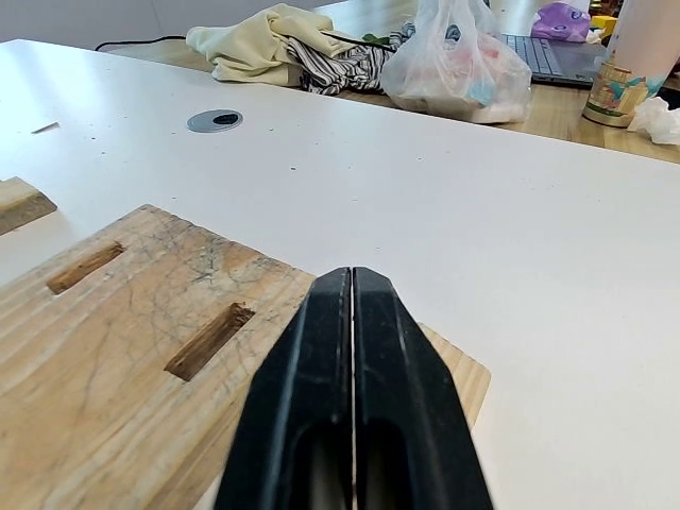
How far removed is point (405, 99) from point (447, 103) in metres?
0.055

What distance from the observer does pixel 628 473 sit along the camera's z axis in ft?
0.403

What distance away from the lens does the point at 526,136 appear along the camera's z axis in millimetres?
340

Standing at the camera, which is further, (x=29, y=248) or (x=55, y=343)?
(x=29, y=248)

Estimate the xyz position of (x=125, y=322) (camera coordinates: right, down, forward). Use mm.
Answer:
(-96, 25, 141)

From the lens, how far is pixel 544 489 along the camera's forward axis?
0.120 m

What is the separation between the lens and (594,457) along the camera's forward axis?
5.01 inches

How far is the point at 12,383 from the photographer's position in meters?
0.121

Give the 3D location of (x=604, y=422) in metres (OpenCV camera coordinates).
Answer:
(0.110, 0.067, 0.137)

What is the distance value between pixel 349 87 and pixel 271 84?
118mm

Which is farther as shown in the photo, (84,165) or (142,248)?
(84,165)

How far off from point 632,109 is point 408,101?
0.271 metres

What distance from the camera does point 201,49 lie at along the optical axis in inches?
18.17

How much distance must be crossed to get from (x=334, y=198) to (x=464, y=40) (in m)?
0.285

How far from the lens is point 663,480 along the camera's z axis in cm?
12.1

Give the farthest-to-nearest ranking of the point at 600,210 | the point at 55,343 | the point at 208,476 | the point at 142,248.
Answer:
the point at 600,210
the point at 142,248
the point at 55,343
the point at 208,476

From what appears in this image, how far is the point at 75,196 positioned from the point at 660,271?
42.6 centimetres

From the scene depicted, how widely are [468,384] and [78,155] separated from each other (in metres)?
0.389

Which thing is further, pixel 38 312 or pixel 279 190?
pixel 279 190

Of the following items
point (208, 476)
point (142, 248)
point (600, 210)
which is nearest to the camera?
point (208, 476)

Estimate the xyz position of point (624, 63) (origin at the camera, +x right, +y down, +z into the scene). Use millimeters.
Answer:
(320, -233, 364)

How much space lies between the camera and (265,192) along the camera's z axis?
0.266 m

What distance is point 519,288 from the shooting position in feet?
0.629
